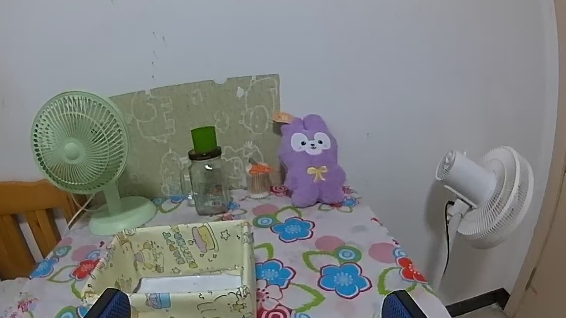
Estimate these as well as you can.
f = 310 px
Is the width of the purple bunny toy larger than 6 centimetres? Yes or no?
yes
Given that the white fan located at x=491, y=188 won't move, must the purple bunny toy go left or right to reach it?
right
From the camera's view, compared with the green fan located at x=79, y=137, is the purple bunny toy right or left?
right
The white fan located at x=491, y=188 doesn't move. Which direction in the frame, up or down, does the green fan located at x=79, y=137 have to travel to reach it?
down
